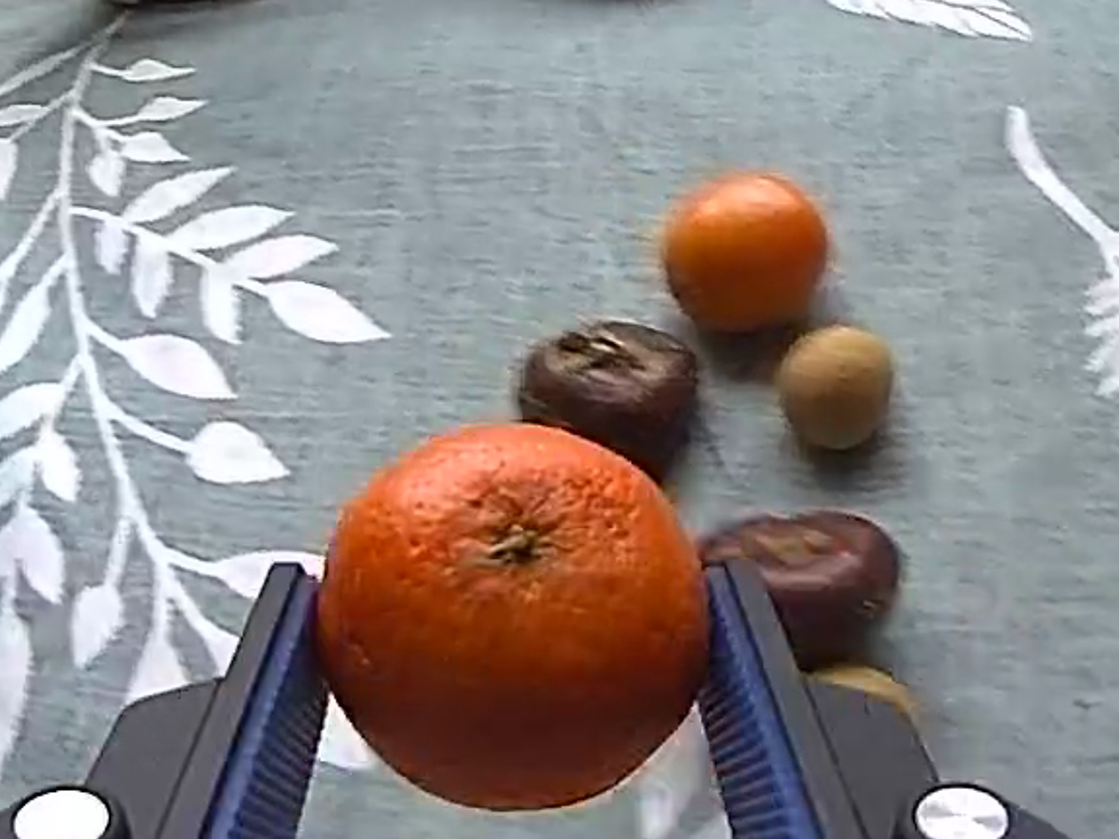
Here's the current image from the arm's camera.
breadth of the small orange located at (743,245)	4.0 cm.
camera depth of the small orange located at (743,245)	27.9 cm.
